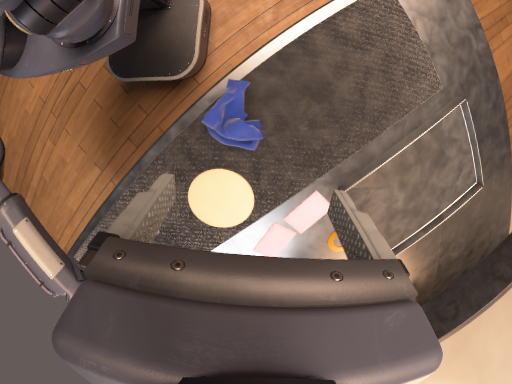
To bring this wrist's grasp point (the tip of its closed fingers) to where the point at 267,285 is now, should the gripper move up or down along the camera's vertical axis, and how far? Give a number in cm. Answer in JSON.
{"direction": "down", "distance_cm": 2.6}

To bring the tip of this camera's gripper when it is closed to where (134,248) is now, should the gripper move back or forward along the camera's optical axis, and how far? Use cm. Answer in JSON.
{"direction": "back", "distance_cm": 9.3}

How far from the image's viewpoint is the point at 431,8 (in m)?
0.355

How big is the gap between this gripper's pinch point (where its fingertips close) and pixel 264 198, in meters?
0.433

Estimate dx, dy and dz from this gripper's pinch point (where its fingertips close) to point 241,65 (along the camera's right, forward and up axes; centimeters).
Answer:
(-2.9, 29.3, 27.1)

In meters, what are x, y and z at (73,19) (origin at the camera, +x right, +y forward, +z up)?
(-0.283, 0.221, 0.268)

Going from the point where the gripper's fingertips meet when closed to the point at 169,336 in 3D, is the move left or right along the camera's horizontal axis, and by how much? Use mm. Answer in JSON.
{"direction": "left", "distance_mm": 19}

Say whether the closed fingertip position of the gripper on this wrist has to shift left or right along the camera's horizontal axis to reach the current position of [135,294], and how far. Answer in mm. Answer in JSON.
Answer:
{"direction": "left", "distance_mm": 31}

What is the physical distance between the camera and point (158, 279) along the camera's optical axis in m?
0.062

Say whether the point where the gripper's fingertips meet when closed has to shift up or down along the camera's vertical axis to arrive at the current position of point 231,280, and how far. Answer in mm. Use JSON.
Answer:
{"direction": "down", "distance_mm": 24}

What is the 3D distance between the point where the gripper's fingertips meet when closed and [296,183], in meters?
0.426

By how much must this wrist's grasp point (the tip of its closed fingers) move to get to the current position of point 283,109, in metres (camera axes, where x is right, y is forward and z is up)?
(0.061, 0.330, 0.181)

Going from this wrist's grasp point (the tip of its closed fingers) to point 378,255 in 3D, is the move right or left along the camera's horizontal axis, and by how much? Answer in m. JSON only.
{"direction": "right", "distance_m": 0.060}

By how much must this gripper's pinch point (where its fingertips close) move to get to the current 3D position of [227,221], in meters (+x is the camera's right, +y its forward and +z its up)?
(-0.074, 0.460, -0.076)

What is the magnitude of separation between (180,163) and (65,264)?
0.349 meters

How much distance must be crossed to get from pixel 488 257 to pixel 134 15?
162.5cm

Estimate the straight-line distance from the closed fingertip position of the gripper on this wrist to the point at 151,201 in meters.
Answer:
0.070

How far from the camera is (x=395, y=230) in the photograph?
0.655 metres

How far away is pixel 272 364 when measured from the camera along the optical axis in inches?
1.69

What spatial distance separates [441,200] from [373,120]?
39.1 cm
